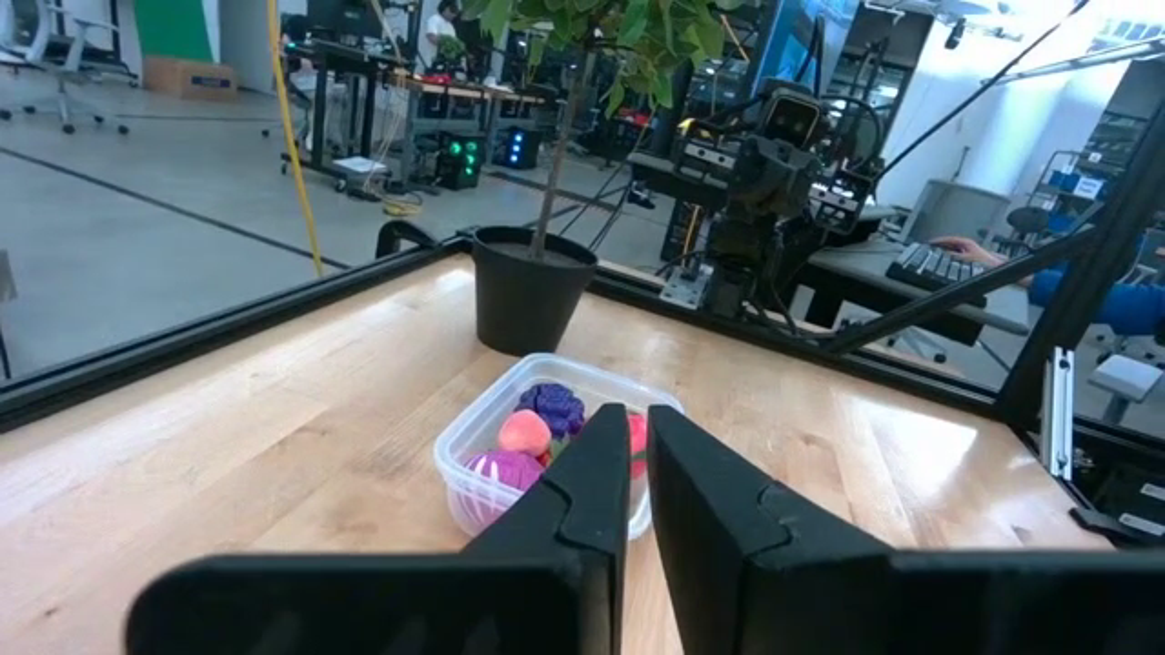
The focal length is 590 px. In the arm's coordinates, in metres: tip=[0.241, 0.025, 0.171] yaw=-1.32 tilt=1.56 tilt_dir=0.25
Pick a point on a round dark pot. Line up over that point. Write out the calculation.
Round dark pot: pixel (528, 290)
Spot straight below the gripper: below the image
Offset right in the image ≈ -0.040 m
Offset up in the image ≈ 0.410 m
Image right, in the arm's axes = (cos(yaw), sin(yaw)) = (cos(-1.32), sin(-1.32)) = (0.248, -0.969)
Image up, in the arm's axes = (-sin(yaw), cos(yaw)) = (0.969, 0.248)
Move = offset right × image right + offset up × image up = -0.040 × (0.248, -0.969) + 0.410 × (0.969, 0.248) = (0.387, 0.140) m
New position = tip + move = (0.241, 0.025) + (0.387, 0.140) = (0.628, 0.165) m
Distance to move = √(0.387² + 0.140²) = 0.412 m
Lined up before the move (within 0.02 m)? 0.412 ≥ 0.02, so no
